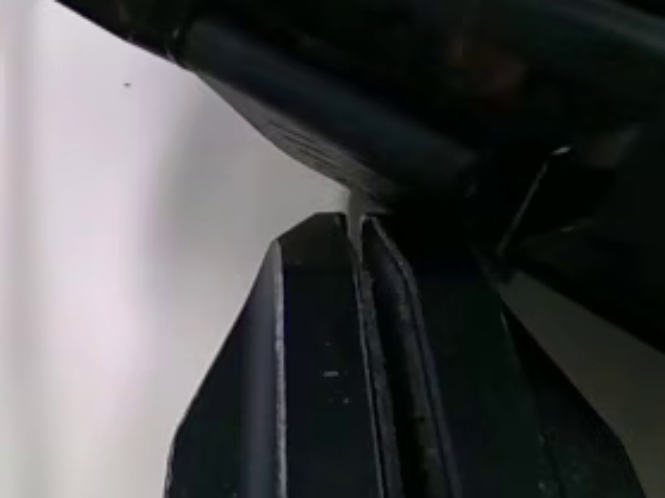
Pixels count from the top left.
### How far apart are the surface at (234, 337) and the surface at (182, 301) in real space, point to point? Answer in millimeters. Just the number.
52

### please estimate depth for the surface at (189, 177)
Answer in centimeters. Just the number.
12.4

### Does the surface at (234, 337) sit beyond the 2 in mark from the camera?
yes

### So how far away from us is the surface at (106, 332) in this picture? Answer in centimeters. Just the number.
12.9

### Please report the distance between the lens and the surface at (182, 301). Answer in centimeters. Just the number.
12.3

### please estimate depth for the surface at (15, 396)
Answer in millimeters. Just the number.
136

